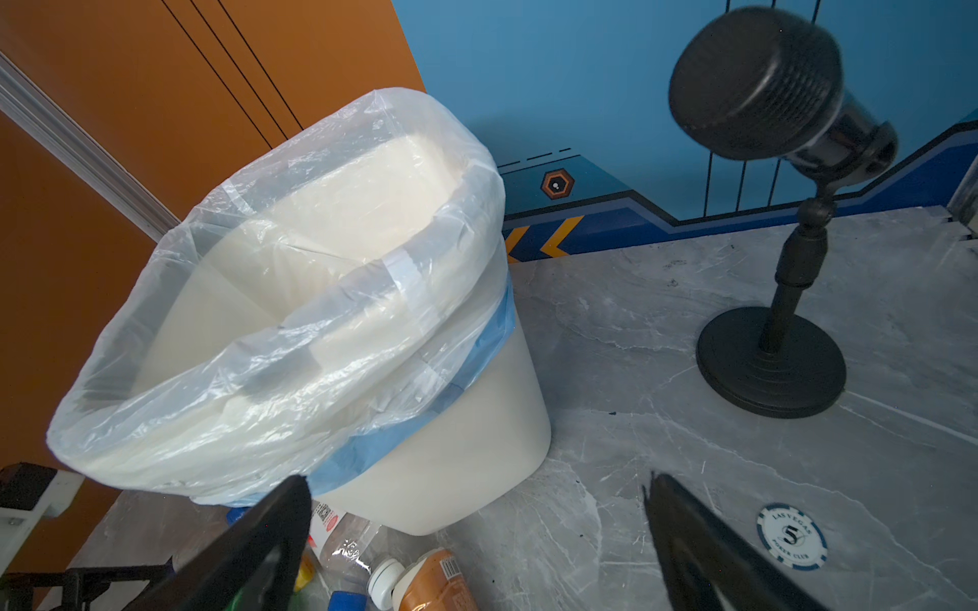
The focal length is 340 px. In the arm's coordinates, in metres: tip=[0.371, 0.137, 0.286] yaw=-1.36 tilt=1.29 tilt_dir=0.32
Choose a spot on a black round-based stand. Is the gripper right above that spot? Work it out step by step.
Black round-based stand: pixel (786, 385)
Spot straight below the gripper: below the picture
Offset right in the picture: about 0.208 m
Offset up in the picture: about 0.137 m
Picture right, in the arm's axes = (cos(yaw), sin(yaw)) = (cos(-1.36), sin(-1.36)) = (0.209, -0.978)
Picture up, in the arm's axes = (-sin(yaw), cos(yaw)) = (0.978, 0.209)
Move = offset right * picture right + offset up * picture up = 0.208 * (0.209, -0.978) + 0.137 * (0.978, 0.209) = (0.177, -0.175) m
New position = tip + move = (0.371, 0.137) + (0.177, -0.175) = (0.548, -0.038) m
Length of the move = sqrt(0.177^2 + (-0.175)^2) = 0.249 m
Lined up (within 0.02 m)? 0.249 >= 0.02, so no
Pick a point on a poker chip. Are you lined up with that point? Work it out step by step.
Poker chip: pixel (792, 537)
Spot straight below the gripper: below the picture
Offset right in the picture: about 0.157 m
Offset up in the picture: about 0.034 m
Picture right, in the arm's axes = (cos(yaw), sin(yaw)) = (cos(-1.36), sin(-1.36)) = (0.209, -0.978)
Picture up, in the arm's axes = (-sin(yaw), cos(yaw)) = (0.978, 0.209)
Move = offset right * picture right + offset up * picture up = 0.157 * (0.209, -0.978) + 0.034 * (0.978, 0.209) = (0.066, -0.146) m
New position = tip + move = (0.371, 0.137) + (0.066, -0.146) = (0.437, -0.009) m
Length of the move = sqrt(0.066^2 + (-0.146)^2) = 0.160 m
Lined up (within 0.02 m)? 0.160 >= 0.02, so no
